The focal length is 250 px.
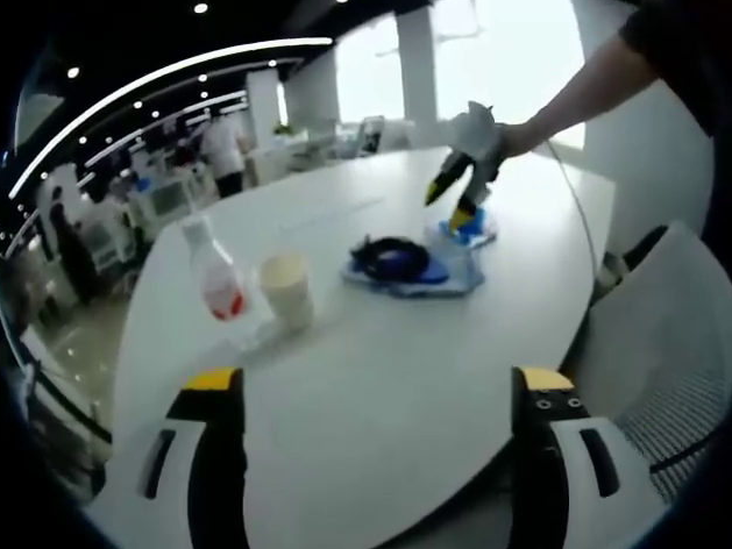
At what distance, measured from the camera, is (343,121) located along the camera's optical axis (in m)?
3.914

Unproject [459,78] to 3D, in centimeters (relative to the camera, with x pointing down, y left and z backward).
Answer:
(-215.5, -100.6, -193.9)

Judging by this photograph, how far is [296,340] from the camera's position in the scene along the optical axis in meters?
0.299

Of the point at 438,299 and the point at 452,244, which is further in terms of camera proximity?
the point at 452,244

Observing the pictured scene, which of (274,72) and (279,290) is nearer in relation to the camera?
(279,290)

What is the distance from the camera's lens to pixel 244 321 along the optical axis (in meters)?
0.331

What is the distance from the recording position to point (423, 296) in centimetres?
34.3

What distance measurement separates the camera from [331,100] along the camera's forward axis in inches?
152.68

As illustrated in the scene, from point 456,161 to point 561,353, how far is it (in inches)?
12.27

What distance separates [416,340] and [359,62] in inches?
172.61

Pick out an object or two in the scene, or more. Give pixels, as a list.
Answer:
- white mesh chair (672, 344)

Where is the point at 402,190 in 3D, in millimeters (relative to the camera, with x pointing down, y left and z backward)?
(-260, -110, -728)

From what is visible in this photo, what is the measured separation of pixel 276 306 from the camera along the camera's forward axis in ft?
0.907

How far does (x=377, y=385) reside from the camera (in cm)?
24.0

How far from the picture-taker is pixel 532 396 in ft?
0.243

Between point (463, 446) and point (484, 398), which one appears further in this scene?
point (484, 398)

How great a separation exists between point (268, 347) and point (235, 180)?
8.643ft

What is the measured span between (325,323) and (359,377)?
9.4 centimetres
